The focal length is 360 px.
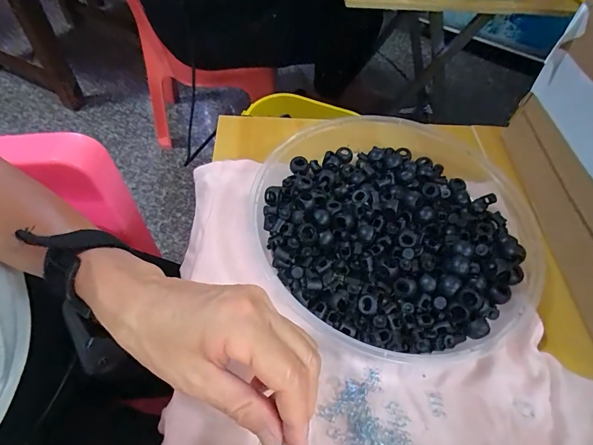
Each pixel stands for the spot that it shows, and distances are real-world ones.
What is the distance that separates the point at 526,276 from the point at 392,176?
0.457 feet

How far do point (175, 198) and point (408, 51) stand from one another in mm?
1120

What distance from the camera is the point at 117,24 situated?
1.337 metres

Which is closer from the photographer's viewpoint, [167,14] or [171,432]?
[171,432]

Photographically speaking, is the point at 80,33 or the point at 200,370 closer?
the point at 200,370

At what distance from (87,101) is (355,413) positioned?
1231mm

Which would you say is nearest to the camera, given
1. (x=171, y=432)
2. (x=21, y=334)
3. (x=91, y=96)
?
(x=171, y=432)

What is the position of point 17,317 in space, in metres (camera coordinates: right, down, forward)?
(-0.235, 0.080, 0.299)

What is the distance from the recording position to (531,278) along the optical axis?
0.282m

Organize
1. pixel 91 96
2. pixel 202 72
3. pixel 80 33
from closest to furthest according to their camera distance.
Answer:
pixel 202 72, pixel 91 96, pixel 80 33

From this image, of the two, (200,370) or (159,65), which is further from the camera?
(159,65)

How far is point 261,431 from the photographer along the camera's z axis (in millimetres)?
184

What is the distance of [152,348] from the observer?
7.40 inches

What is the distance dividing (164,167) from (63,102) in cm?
41.2

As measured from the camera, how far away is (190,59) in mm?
736

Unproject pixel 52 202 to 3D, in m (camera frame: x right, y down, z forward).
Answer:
(-0.198, -0.016, 0.289)

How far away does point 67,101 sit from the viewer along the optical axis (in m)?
1.098

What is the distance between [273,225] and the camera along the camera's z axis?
0.986ft

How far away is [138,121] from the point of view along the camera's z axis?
1.108 m

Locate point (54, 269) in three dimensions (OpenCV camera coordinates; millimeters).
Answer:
(-160, 31, 236)

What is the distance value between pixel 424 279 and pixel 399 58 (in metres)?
1.428

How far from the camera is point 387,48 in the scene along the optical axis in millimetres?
1476
